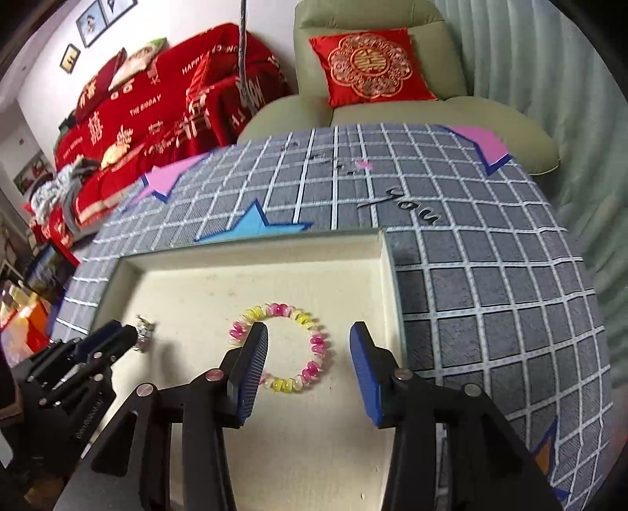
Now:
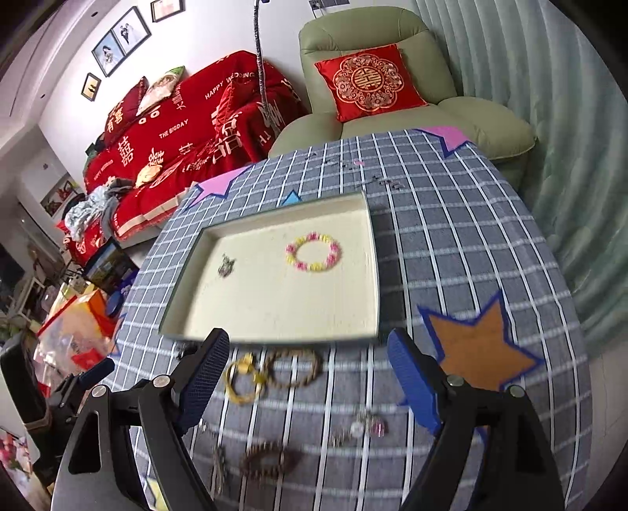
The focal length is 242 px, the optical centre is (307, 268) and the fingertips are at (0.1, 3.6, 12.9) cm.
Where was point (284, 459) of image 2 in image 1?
out of view
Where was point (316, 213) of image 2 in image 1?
[287, 258]
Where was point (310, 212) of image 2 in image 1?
[276, 256]
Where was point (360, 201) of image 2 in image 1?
[369, 245]
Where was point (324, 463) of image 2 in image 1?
out of view
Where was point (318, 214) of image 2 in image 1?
[290, 259]
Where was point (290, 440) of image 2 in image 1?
out of view
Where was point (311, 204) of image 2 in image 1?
[277, 243]
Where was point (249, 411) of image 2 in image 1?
out of view
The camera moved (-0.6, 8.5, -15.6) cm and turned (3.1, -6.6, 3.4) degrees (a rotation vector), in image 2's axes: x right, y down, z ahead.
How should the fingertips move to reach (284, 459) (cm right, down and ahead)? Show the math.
Match in image 1: out of view, so can't triangulate
Estimated depth ≈ 17.9 cm
Right of the camera ≈ -2.2 cm
Down from the camera ≈ 18.4 cm
Offset = (right, down, depth) - fingertips = (-2.2, 18.4, 17.9) - (0.1, 3.6, 12.9) = (-2.3, 14.8, 5.0) cm
Is that point where the fingertips would close? no
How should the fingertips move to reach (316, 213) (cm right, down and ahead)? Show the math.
Match in image 1: (287, 258)
Lens distortion: small
Corrected for the turn = (287, 258) rotated by (-3.1, 6.6, -3.4) degrees = (315, 271)
Disparity in y = 271 - 213 = 58 px
Pixels from centre = 271 - 268 = 3 px
Depth = (focal length · move down - pixels from centre · move ahead) / disparity = (242 · 8.5 - 3 · (-15.6)) / 58 = (2057 - (-46.8)) / 58 = 2103.8 / 58 = 36.3 cm
Right of the camera = (x - centre x) · depth / focal length = (316 - 307) · 36.3 / 242 = 1.3 cm
Down from the camera = (y - centre y) · depth / focal length = (213 - 268) · 36.3 / 242 = -8.2 cm
Offset = (right, down, depth) - fingertips = (1.3, -8.2, 36.3) - (0.1, 3.6, 12.9) = (1.2, -11.8, 23.4) cm
Is that point where the fingertips would close? no
